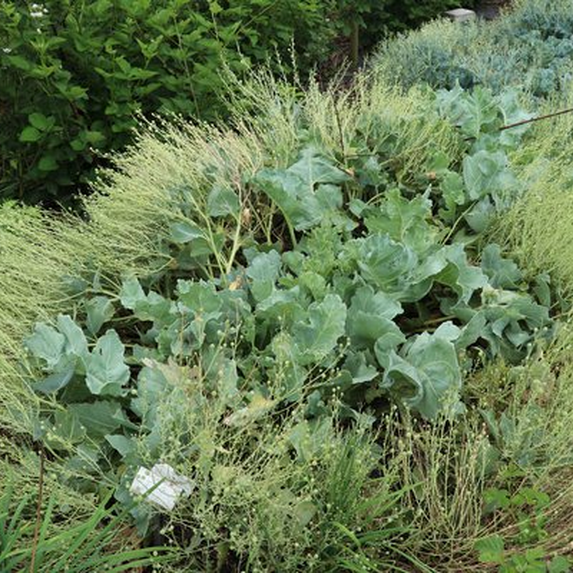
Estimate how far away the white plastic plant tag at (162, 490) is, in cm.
180.9
